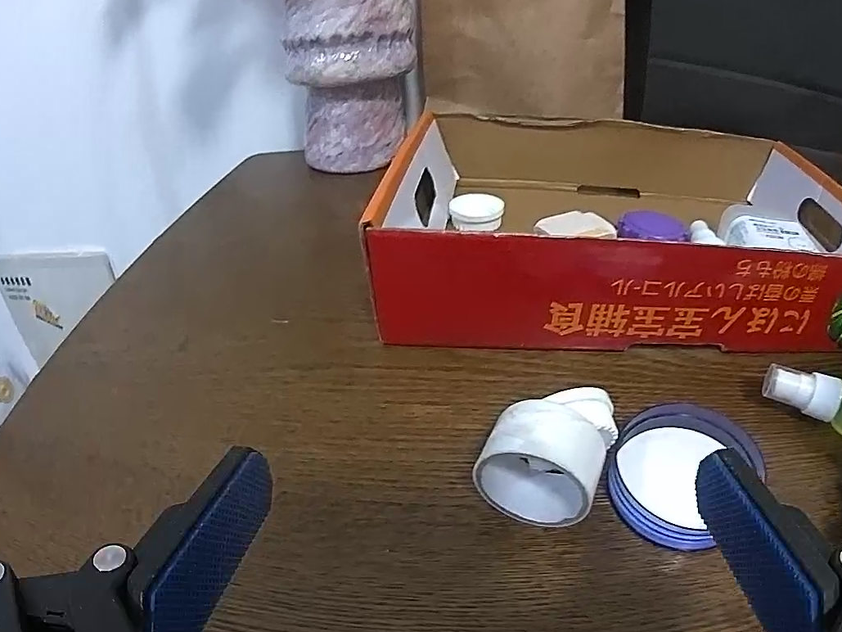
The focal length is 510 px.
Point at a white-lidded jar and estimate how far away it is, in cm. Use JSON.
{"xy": [469, 210], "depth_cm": 36.6}
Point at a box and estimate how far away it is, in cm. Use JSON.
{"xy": [515, 288], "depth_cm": 23.7}
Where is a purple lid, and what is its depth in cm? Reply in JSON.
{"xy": [646, 225], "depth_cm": 34.8}
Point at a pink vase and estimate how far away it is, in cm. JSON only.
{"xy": [351, 47], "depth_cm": 39.4}
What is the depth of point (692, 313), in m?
0.243
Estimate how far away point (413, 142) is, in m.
0.328
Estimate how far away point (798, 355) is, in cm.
25.7
